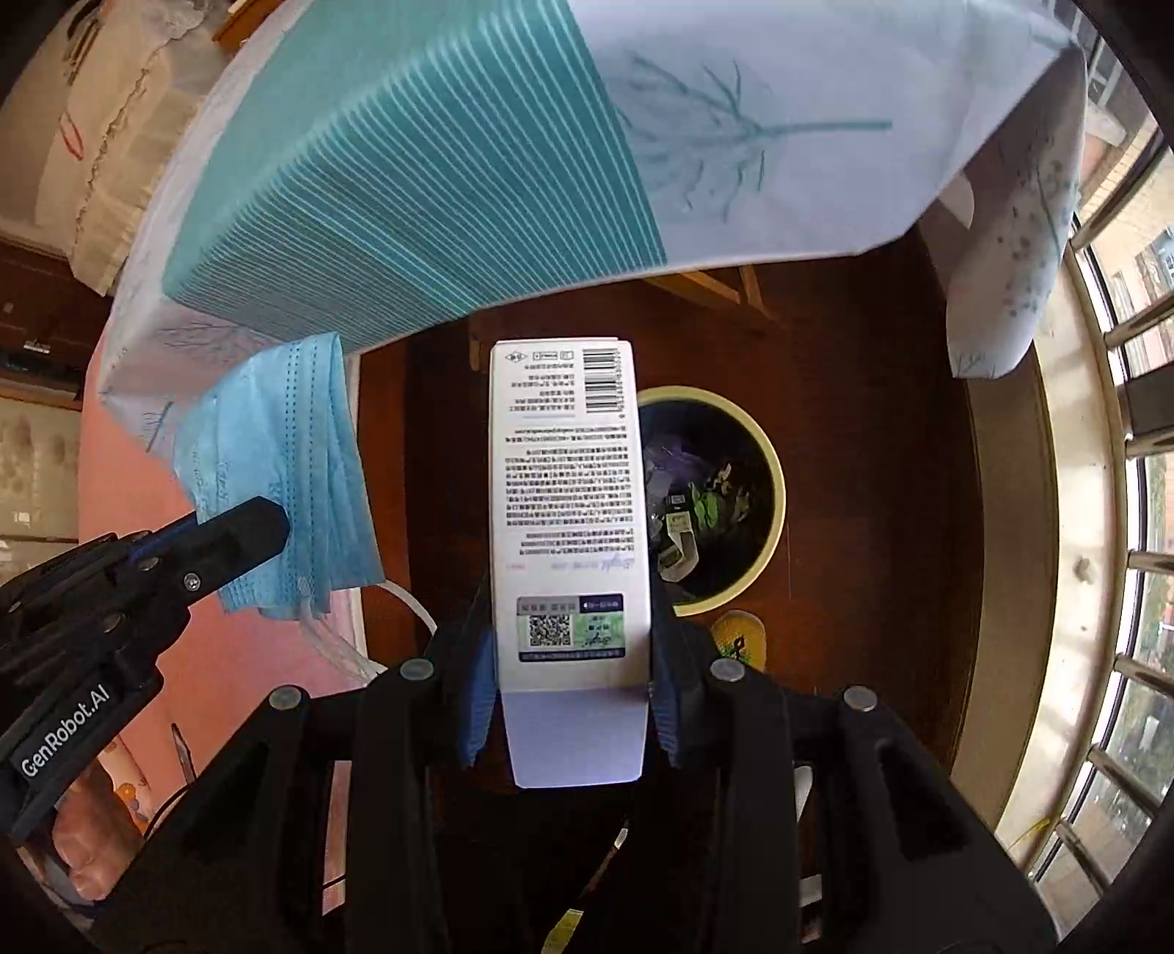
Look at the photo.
If you covered the right half of this photo with your hand, would most of the mask still be visible? yes
Would a gripper starting at the right edge of the image have less or more risk of hitting the mask than one at the left edge? less
